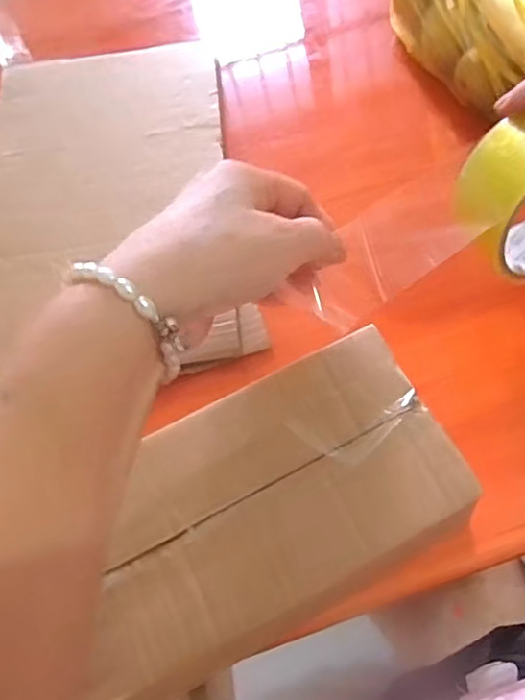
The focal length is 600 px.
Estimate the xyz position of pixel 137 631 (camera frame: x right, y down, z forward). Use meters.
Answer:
(-0.053, 0.127, 0.279)

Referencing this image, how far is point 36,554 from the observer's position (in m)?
0.20

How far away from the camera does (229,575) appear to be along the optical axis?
0.28 metres

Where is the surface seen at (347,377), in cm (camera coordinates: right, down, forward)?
(4.7, 1.6, 31.3)

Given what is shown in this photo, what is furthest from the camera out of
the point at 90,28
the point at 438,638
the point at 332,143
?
the point at 438,638

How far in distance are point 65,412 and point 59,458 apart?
0.01 m

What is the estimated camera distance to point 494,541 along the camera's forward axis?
32.4cm

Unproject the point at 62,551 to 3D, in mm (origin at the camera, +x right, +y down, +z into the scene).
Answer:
(-61, 66, 207)

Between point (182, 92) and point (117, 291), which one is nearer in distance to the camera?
point (117, 291)

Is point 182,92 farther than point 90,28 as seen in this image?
No

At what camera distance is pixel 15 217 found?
494 millimetres

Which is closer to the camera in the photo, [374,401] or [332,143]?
[374,401]

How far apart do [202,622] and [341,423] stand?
0.368 feet

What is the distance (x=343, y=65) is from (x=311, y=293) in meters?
0.31

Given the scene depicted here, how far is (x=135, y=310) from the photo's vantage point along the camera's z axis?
0.23 m

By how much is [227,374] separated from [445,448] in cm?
18.7

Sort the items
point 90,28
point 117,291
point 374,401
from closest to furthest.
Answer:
point 117,291 → point 374,401 → point 90,28

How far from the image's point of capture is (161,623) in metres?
0.28

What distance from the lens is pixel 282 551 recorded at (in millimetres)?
280

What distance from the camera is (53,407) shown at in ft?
0.71

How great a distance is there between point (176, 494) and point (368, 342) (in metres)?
0.12

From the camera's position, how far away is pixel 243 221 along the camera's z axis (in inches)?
9.95

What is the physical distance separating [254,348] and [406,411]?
146 mm
